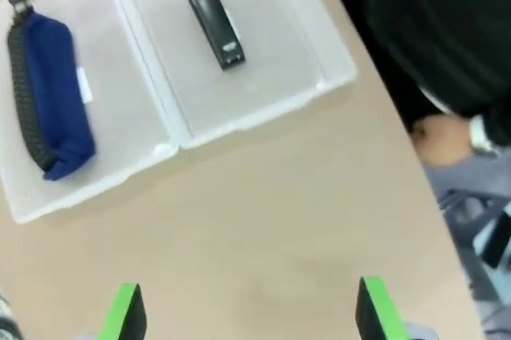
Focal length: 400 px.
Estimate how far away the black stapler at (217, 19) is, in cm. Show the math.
Physical span ≈ 3.5 cm
Edge pixels: (201, 28), (227, 15)
Apparent span = sqrt((227 - 201)^2 + (28 - 15)^2) = 29 px
Distance = focal length * physical span / apparent span = 400 * 3.5 / 29 = 48.3 cm
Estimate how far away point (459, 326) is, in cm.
48.0
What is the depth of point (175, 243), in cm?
48.5
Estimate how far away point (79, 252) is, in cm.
48.2
